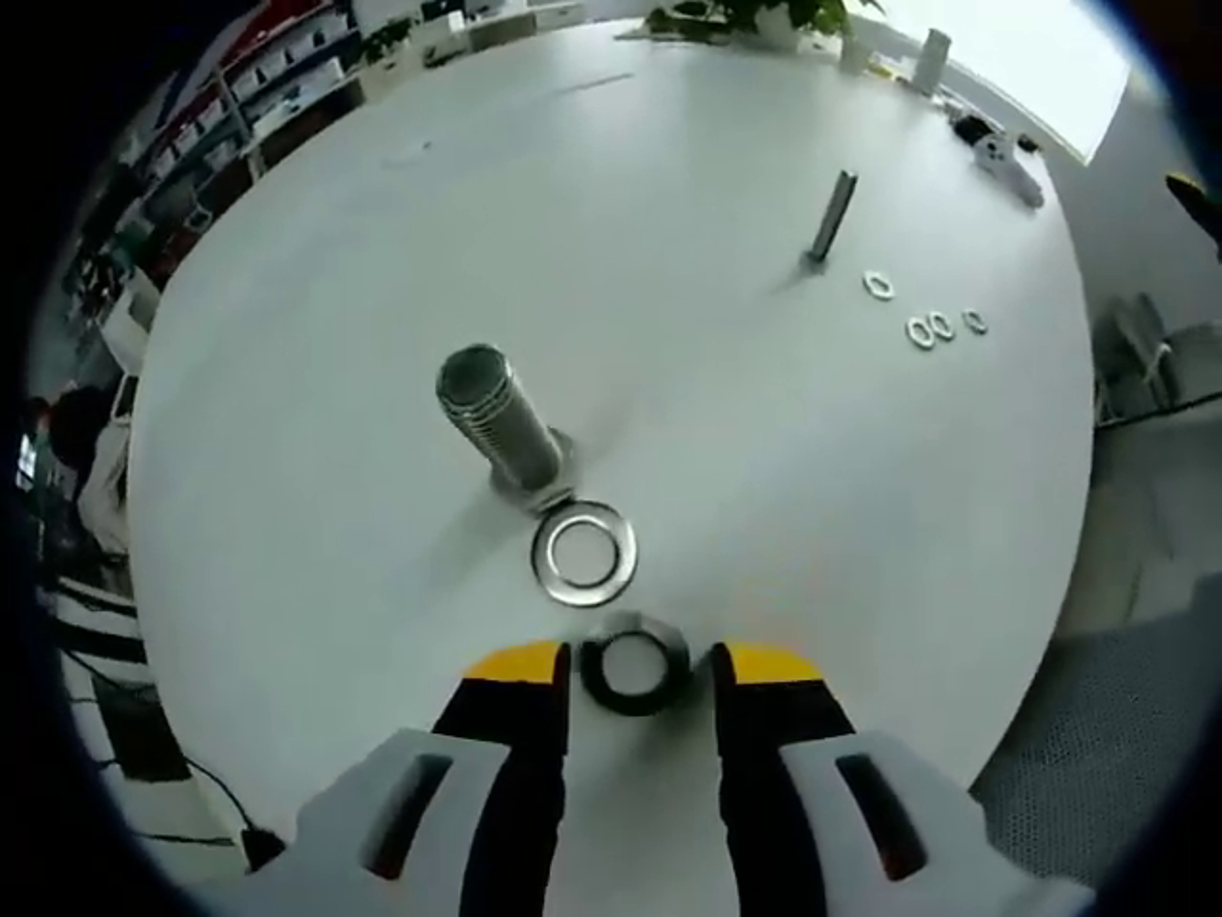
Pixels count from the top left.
To fit around the washer @ <575, 587>, the fingers should spread 36 mm.
